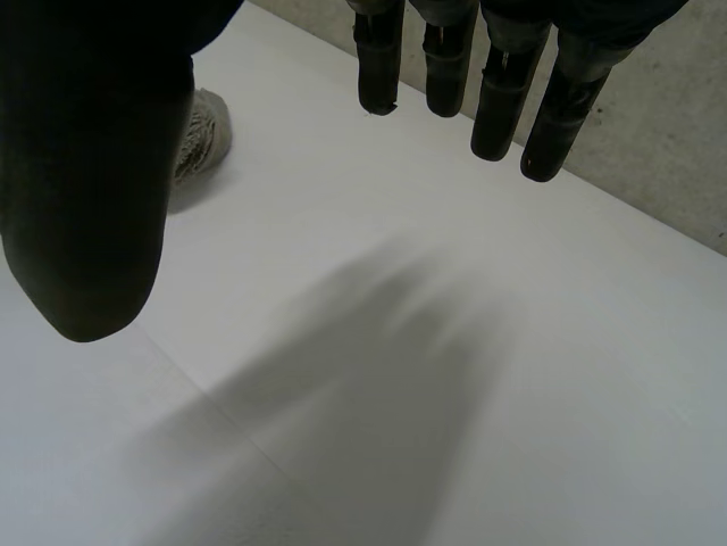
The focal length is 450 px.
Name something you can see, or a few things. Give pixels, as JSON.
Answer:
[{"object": "towel", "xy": [202, 137]}]

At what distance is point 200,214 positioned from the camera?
1.060ft

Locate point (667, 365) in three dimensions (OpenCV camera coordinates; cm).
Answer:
(23.4, 7.3, 33.7)

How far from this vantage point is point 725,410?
315 millimetres

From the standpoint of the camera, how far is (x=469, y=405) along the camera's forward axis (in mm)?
272

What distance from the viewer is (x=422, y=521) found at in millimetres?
219

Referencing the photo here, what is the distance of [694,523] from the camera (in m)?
0.250

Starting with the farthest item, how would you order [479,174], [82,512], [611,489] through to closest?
[479,174] → [611,489] → [82,512]

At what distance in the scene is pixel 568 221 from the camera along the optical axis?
18.11 inches

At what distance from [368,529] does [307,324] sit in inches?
4.69

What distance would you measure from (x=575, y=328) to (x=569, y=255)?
94 millimetres

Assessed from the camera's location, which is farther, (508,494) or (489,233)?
(489,233)

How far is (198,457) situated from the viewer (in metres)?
0.216

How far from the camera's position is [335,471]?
0.226m

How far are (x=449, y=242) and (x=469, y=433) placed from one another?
0.162m

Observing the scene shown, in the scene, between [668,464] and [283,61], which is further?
[283,61]

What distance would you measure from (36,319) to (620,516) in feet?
1.116

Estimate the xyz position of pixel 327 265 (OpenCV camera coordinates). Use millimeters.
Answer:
(-22, -3, 318)
